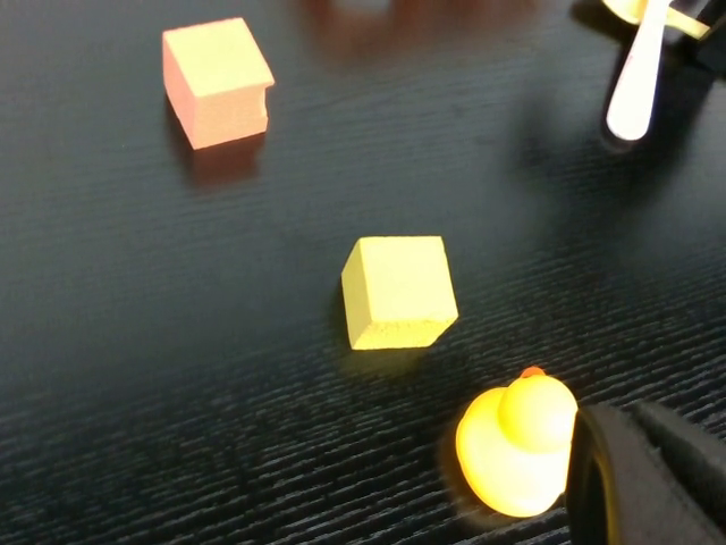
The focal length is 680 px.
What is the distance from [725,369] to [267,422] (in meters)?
0.226

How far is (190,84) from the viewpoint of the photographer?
0.294 metres

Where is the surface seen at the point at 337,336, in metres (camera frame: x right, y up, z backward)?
(-0.009, -0.024, -0.298)

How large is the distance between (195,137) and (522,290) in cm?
17.0

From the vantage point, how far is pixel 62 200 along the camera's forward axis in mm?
298

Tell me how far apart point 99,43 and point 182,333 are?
0.518 feet

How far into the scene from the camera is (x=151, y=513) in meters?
0.251

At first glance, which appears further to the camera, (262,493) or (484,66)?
(484,66)

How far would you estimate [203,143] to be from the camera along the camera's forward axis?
322 mm

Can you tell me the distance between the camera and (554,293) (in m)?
0.336

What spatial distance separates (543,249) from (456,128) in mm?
81

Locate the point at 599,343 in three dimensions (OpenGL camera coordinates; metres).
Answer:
(0.115, -0.029, -0.329)

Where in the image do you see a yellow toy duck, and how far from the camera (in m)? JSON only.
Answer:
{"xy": [518, 446], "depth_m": 0.260}

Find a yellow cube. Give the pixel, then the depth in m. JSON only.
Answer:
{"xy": [397, 291], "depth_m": 0.270}

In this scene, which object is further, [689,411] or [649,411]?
[689,411]

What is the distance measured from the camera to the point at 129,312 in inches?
11.11

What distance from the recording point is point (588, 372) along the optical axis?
0.320m

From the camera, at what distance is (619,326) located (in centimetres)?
33.6

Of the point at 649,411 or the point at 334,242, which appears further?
the point at 334,242
